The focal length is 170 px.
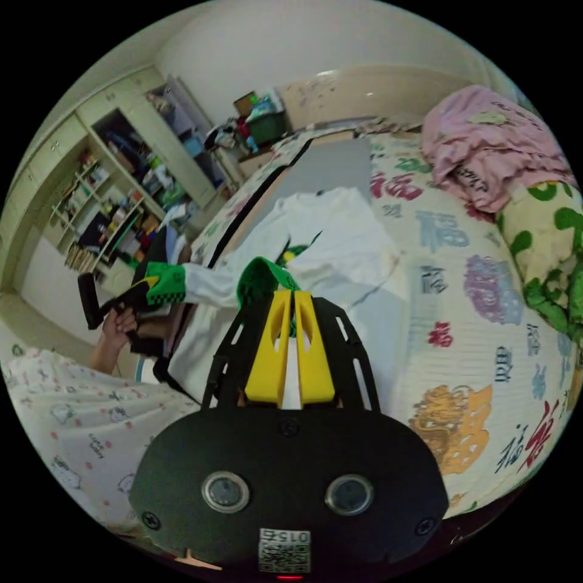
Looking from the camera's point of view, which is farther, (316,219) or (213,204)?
(213,204)

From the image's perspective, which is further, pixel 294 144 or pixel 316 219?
pixel 294 144

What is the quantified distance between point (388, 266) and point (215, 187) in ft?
13.244

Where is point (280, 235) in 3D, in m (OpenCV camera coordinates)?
(-0.049, -0.267, 0.702)

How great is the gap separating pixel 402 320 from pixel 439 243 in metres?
0.307

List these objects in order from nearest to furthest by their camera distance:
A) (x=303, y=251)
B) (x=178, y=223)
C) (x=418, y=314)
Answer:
(x=418, y=314)
(x=303, y=251)
(x=178, y=223)

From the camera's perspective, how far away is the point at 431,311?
1.173 ft

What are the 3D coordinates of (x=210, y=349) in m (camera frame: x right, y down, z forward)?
(-0.282, 0.173, 0.539)

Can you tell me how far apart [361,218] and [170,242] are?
910 millimetres

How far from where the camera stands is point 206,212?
299.3cm

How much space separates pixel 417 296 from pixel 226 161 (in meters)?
3.311

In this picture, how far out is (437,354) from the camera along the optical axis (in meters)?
0.310

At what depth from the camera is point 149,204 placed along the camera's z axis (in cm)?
216.9

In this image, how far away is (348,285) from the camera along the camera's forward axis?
44.9cm

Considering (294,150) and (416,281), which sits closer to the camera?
(416,281)

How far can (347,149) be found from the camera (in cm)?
99.6

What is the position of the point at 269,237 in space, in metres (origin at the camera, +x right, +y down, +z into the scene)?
(-0.102, -0.269, 0.726)

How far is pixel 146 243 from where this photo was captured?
7.877 ft

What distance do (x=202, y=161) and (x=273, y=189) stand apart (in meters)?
3.284

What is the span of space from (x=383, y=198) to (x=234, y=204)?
1077mm

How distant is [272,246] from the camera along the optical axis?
68.8 centimetres

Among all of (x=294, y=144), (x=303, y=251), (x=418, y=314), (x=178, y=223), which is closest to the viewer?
(x=418, y=314)

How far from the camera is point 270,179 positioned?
1.073 metres
